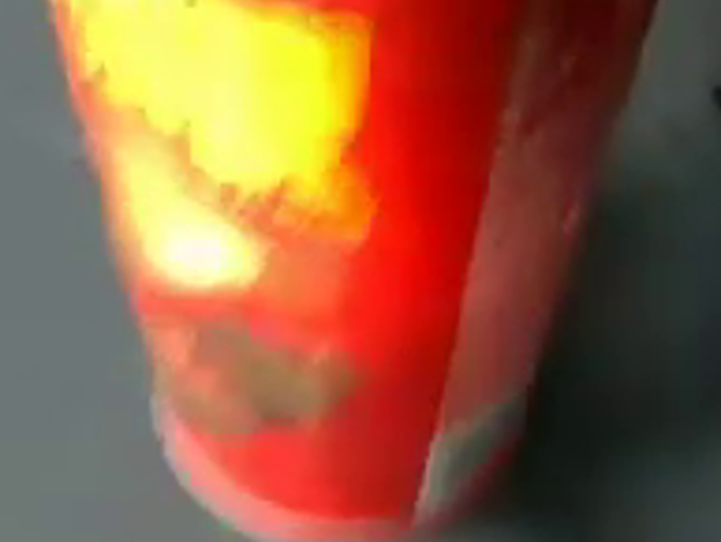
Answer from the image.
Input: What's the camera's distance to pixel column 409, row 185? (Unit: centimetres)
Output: 13 centimetres
